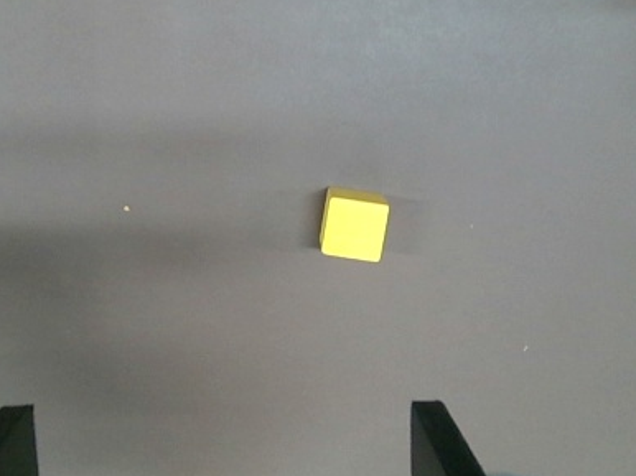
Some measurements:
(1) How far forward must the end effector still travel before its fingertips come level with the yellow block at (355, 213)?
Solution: Approximately 36.6 centimeters.
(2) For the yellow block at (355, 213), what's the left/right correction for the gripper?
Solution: Right 8.8 centimeters.
